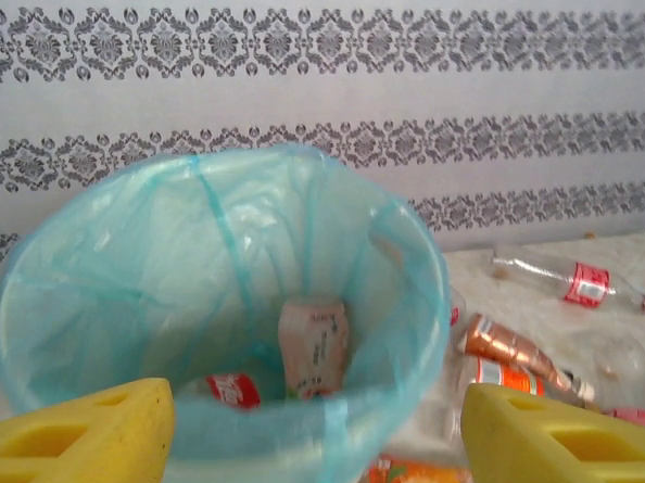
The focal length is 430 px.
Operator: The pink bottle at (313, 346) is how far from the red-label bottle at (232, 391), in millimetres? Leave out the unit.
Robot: 85
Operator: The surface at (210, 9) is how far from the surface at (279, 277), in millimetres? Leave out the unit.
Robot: 286
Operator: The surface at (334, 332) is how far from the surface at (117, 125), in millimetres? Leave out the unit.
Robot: 349
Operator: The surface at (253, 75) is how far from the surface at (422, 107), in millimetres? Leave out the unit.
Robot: 227
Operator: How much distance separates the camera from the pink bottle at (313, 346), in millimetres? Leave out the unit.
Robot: 385
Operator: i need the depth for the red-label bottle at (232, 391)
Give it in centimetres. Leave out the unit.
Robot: 38.6
